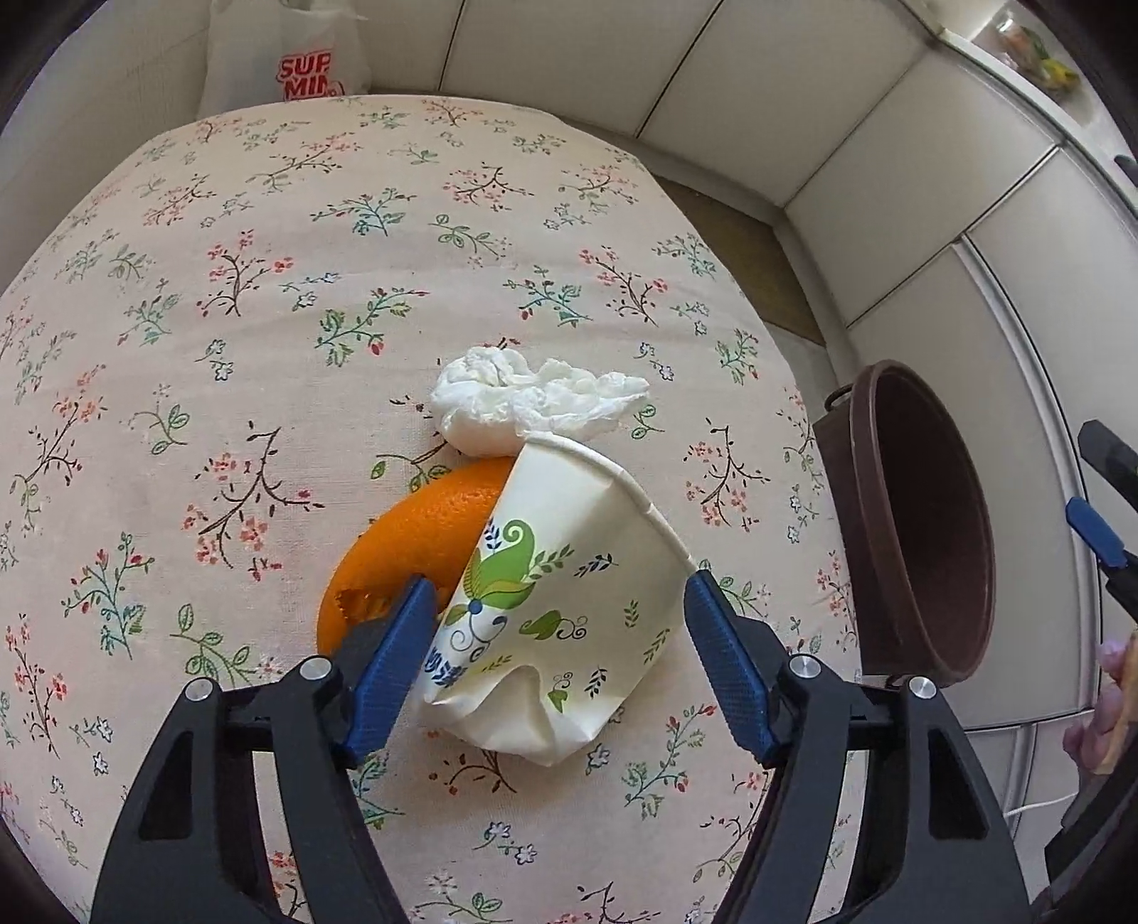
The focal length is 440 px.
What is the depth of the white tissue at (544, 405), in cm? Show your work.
Real size: about 6.9 cm
Endpoints: (429, 399), (638, 410)
Apparent size = sqrt((638 - 429)^2 + (410 - 399)^2) = 209 px
Depth = focal length * real size / apparent size = 440 * 6.9 / 209 = 14.5 cm
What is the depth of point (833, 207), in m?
0.67
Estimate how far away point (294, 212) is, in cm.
17.1
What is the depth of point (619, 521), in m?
0.11
